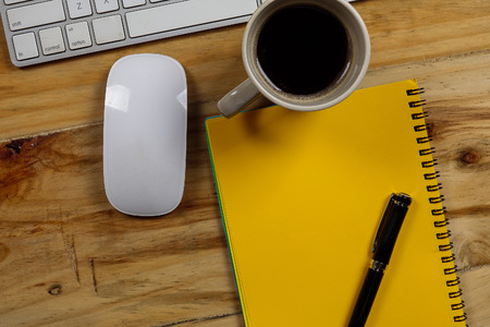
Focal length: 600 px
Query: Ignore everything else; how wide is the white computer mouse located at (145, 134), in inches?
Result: 2.3 in
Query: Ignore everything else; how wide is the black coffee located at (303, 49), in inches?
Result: 2.5 in
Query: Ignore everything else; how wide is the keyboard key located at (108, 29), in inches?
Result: 0.8 in
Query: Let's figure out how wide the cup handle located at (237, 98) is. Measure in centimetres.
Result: 1.3 cm
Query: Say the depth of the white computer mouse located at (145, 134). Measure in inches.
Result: 16.2 in
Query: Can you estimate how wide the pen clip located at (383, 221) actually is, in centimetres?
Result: 0.3 cm
